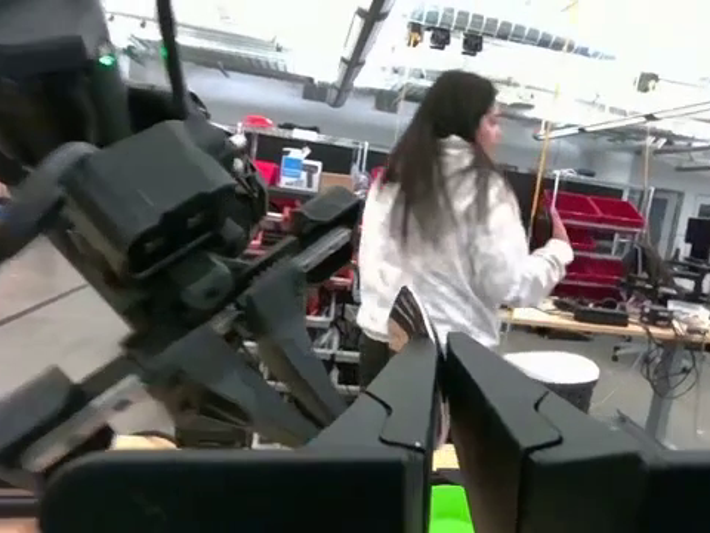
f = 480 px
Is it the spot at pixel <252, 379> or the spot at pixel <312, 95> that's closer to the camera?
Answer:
spot at pixel <252, 379>
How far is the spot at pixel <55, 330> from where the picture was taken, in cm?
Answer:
343
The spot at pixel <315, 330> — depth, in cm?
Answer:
226
